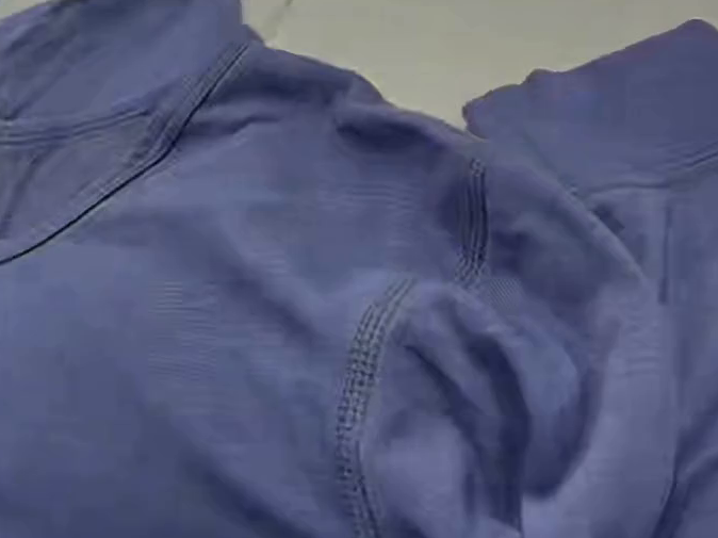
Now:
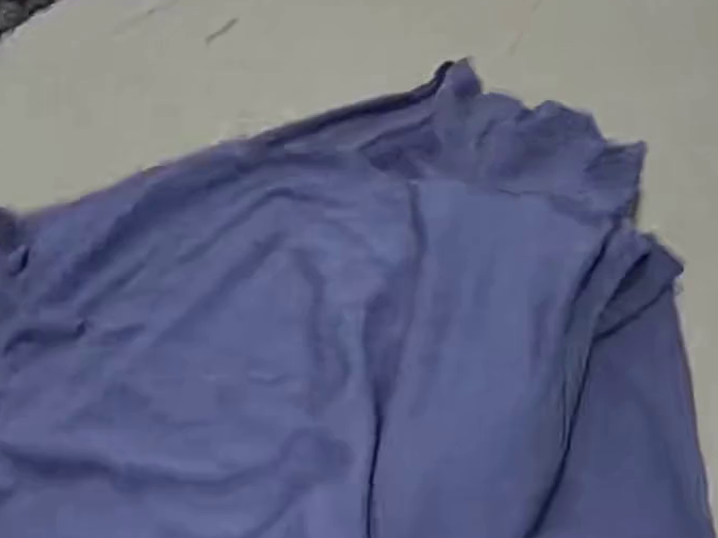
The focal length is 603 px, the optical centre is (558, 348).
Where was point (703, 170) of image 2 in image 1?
out of view
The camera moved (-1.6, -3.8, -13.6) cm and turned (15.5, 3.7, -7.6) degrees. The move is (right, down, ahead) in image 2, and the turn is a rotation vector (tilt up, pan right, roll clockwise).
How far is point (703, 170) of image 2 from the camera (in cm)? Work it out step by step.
Same point in image 1: out of view, so can't triangulate
Estimated depth ≈ 45.7 cm
